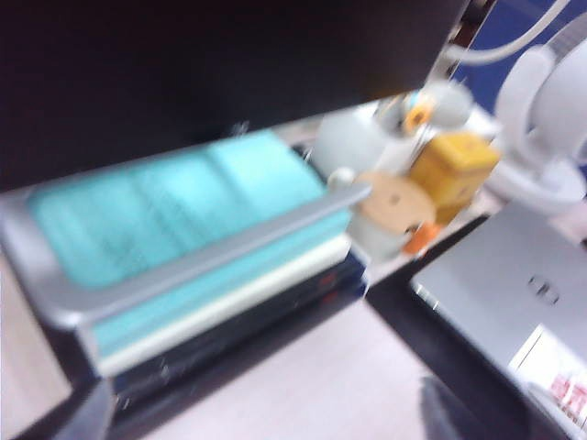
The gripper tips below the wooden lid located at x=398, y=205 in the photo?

yes

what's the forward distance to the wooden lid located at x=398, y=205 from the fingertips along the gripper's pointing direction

36.1 centimeters

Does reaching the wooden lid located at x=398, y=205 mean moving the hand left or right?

right

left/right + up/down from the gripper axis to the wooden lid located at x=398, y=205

11.7 centimeters right / 13.5 centimeters down

